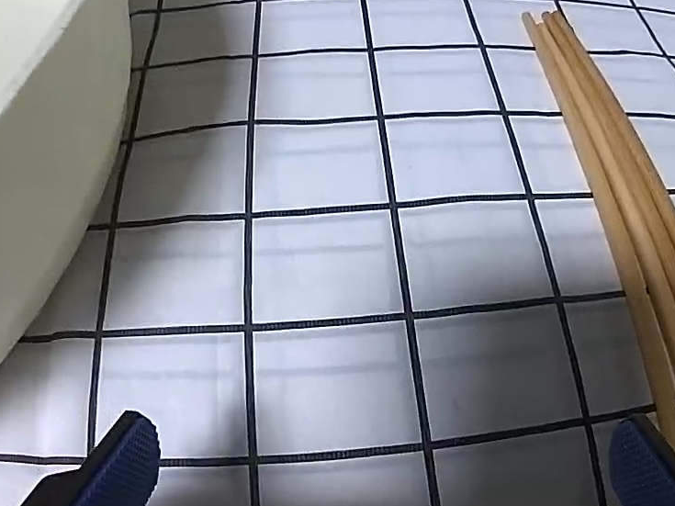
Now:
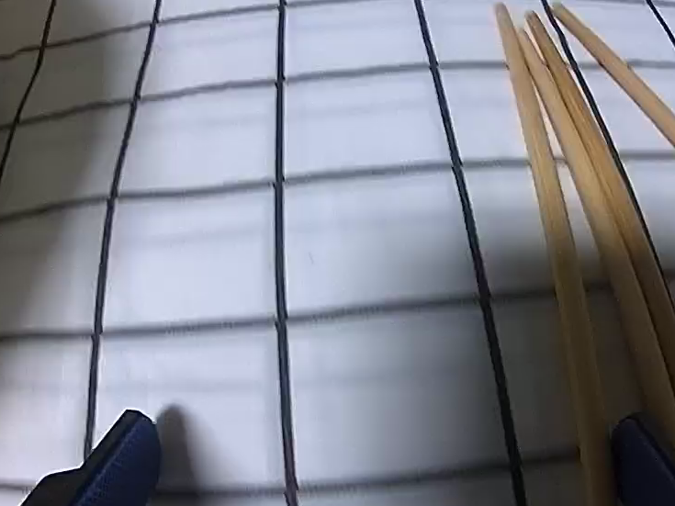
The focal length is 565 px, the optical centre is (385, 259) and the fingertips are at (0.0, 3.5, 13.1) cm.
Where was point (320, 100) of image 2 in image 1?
[395, 65]
